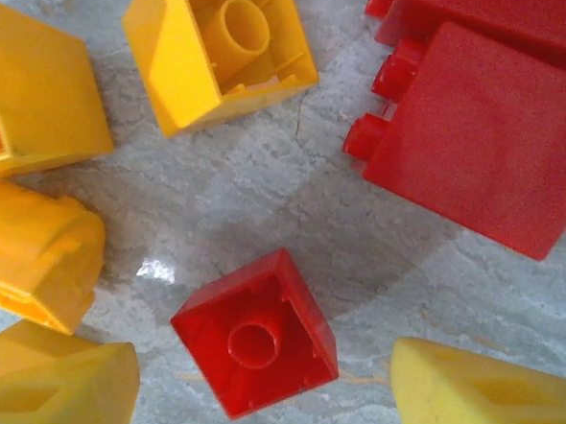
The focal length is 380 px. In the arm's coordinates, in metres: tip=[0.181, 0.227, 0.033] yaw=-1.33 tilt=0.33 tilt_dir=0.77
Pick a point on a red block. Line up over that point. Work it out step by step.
Red block: at (471, 148)
Going straight down, the gripper lands at: (265, 355)
Error right in the image ≈ 0.041 m
Error up in the image ≈ 0.050 m
Image right, in the arm's axes = (cos(yaw), sin(yaw)) = (cos(-1.33), sin(-1.33)) = (0.238, -0.971)
Image up, in the arm's axes = (-sin(yaw), cos(yaw)) = (0.971, 0.238)
Move = error right · image right + error up · image up = 0.041 · (0.238, -0.971) + 0.050 · (0.971, 0.238) = (0.058, -0.028) m
New position = tip + move = (0.181, 0.227) + (0.058, -0.028) = (0.239, 0.199) m
Length of the move = √(0.058² + (-0.028)²) = 0.064 m
Lined up before moving (within 0.02 m)? 0.064 ≥ 0.02, so no
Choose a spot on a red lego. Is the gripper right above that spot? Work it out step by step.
Red lego: at (520, 16)
Going straight down, the gripper lands at: (265, 355)
Error right in the image ≈ 0.047 m
Error up in the image ≈ 0.072 m
Image right, in the arm's axes = (cos(yaw), sin(yaw)) = (cos(-1.33), sin(-1.33)) = (0.238, -0.971)
Image up, in the arm's axes = (-sin(yaw), cos(yaw)) = (0.971, 0.238)
Move = error right · image right + error up · image up = 0.047 · (0.238, -0.971) + 0.072 · (0.971, 0.238) = (0.081, -0.029) m
New position = tip + move = (0.181, 0.227) + (0.081, -0.029) = (0.262, 0.198) m
Length of the move = √(0.081² + (-0.029)²) = 0.086 m
Lined up (within 0.02 m)? 0.086 ≥ 0.02, so no
